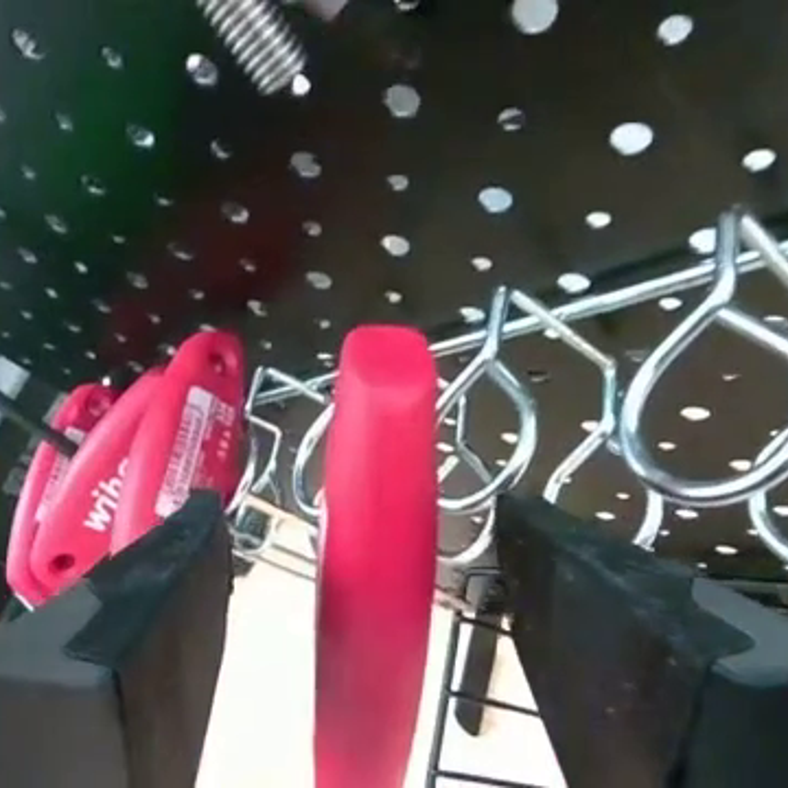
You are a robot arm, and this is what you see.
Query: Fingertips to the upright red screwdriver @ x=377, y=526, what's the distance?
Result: Close to 0.02 m.
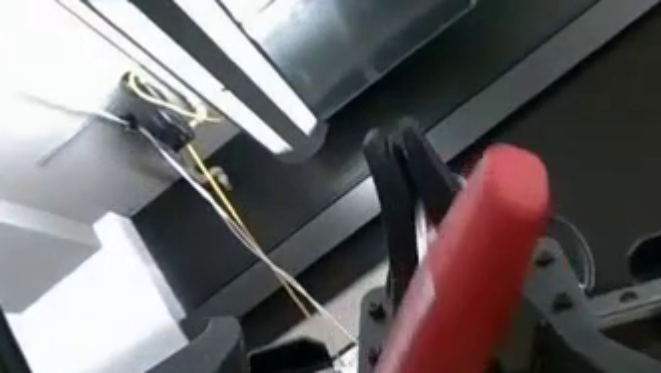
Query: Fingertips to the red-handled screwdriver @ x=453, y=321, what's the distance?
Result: Close to 0.01 m.
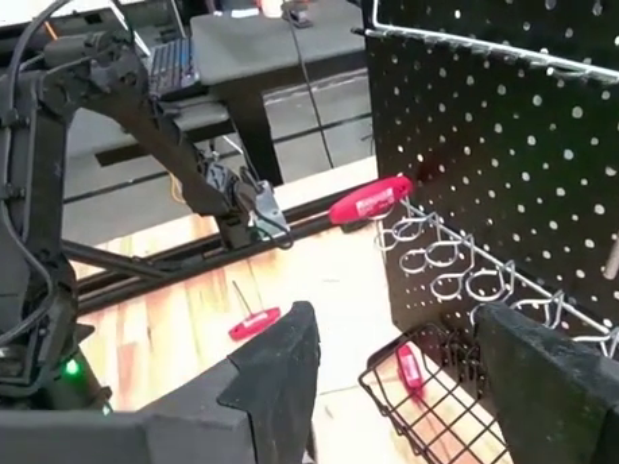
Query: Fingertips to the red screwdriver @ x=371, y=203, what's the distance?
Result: Close to 0.27 m.
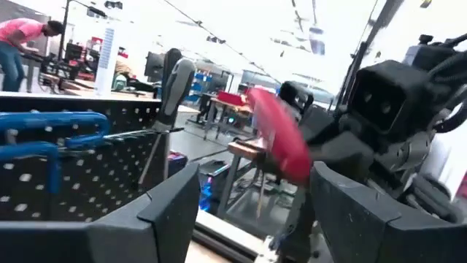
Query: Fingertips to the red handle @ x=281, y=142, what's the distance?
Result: Close to 0.05 m.
